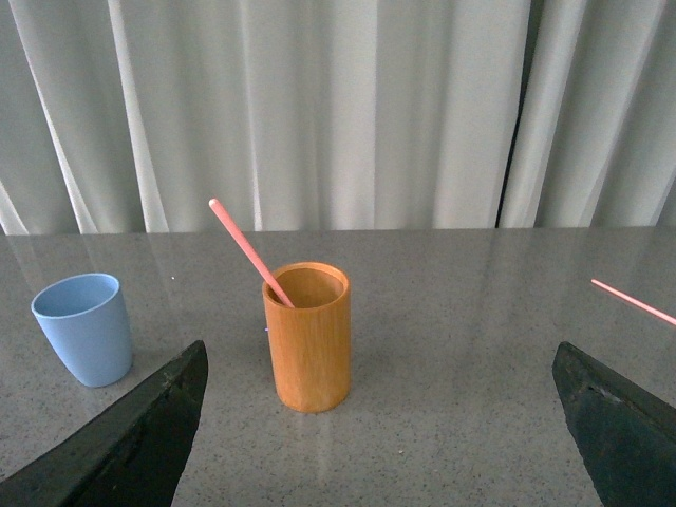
How far are the gripper fingertips from the blue cup? Reply in plain English. Straight-line range from the fingertips to the blue cup: 39.0 centimetres.
How far are the gripper fingertips from the thin pink-red stick at [214, 205]? Reply in plain English. Straight-line range from the fingertips to the thin pink-red stick at [214, 205]: 25.1 centimetres.
